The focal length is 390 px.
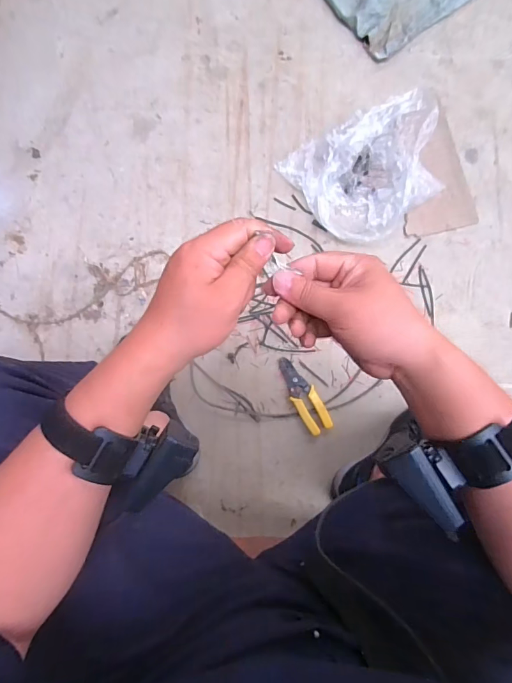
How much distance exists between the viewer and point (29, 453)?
261 mm

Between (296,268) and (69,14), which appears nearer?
(296,268)

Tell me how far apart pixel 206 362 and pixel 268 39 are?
0.719 meters

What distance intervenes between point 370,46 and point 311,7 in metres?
0.156

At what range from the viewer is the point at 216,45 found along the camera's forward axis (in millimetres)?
860

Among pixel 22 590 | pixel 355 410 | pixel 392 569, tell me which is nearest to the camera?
pixel 22 590

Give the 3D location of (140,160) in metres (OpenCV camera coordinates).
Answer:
(-0.244, -0.383, 0.830)

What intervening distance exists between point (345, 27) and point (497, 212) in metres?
0.526

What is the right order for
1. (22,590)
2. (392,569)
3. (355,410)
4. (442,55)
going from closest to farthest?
(22,590) < (392,569) < (355,410) < (442,55)

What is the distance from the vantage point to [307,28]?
2.818 ft

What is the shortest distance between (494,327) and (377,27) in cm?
69.9

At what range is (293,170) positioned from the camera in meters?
0.815

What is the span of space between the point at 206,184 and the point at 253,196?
101 millimetres

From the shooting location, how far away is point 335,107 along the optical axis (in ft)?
2.804

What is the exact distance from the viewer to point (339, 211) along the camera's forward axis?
819mm

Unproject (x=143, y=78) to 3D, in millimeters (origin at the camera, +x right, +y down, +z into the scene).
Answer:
(-241, -562, 838)

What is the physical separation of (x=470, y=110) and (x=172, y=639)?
42.57 inches

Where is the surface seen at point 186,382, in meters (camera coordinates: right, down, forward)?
(-0.141, 0.082, 0.793)

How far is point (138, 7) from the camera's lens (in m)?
0.855

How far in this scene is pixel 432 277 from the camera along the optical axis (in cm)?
82.7

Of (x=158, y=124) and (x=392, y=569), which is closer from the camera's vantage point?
(x=392, y=569)

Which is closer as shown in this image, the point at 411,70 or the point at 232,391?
the point at 232,391

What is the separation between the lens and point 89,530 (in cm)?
27.8
